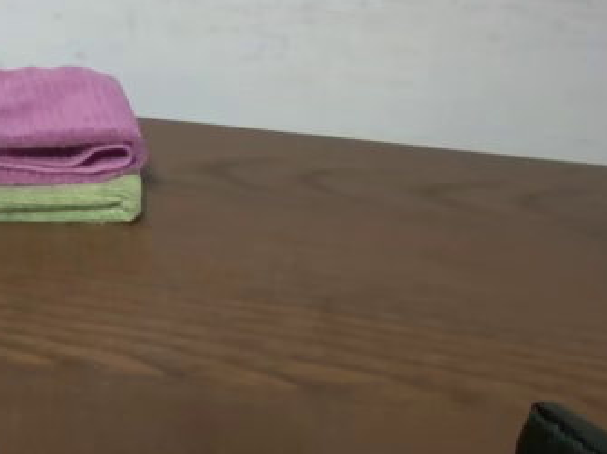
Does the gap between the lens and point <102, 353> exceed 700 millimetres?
No
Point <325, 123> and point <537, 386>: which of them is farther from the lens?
Point <325, 123>
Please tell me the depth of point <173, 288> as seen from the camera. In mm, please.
382 millimetres
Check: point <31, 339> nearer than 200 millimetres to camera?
No
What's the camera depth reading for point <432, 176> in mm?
584 millimetres
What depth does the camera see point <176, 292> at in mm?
380 millimetres
